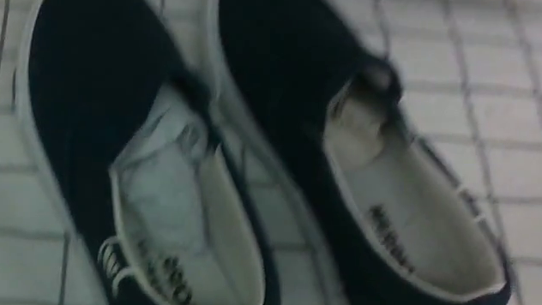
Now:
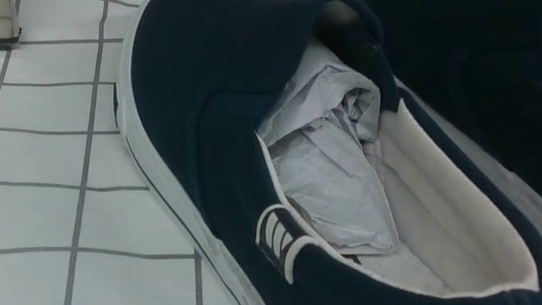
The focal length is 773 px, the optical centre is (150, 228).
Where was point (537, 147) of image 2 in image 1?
[319, 183]
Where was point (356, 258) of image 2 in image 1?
[175, 259]
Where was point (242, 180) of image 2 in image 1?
[92, 209]
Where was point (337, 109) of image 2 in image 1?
[177, 138]
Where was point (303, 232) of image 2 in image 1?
[126, 264]
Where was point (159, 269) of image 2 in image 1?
[36, 247]
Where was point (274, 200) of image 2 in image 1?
[112, 231]
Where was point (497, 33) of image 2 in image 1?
[306, 87]
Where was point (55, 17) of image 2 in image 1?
out of view
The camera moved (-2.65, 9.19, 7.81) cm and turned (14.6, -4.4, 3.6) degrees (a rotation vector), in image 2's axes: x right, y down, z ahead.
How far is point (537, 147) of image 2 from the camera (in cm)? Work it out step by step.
Same point in image 1: (319, 183)
Lens distortion: small
Without the rotation = (319, 183) rotated by (-14.6, 4.4, -3.6) degrees = (389, 370)
Shift in y = 370 - 147 = 223 px
Pixels from centre = 370 - 228 = 142 px
Depth = (focal length · move down - pixels from centre · move ahead) / shift = (773 · 9.19 - 142 · 7.81) / 223 = (7103.87 - 1109.02) / 223 = 5994.85 / 223 = 26.9 cm
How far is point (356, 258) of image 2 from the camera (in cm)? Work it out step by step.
Same point in image 1: (175, 259)
Lens distortion: small
Without the rotation = (175, 259) rotated by (-14.6, 4.4, -3.6) degrees = (246, 460)
Shift in y = 460 - 258 = 202 px
Pixels from centre = 460 - 228 = 232 px
Depth = (focal length · move down - pixels from centre · move ahead) / shift = (773 · 9.19 - 232 · 7.81) / 202 = (7103.87 - 1811.92) / 202 = 5291.95 / 202 = 26.2 cm
